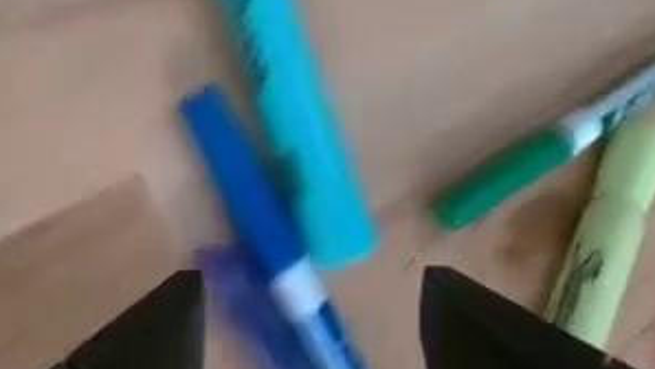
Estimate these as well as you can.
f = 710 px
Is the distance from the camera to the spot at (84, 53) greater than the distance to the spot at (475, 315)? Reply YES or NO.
YES
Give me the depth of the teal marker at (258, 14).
17.0 centimeters
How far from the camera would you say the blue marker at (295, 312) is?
17.7 centimeters
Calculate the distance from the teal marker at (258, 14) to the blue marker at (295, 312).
7.3 centimeters
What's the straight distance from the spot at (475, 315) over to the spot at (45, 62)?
11.8 centimeters
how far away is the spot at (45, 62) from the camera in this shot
16.0 centimeters
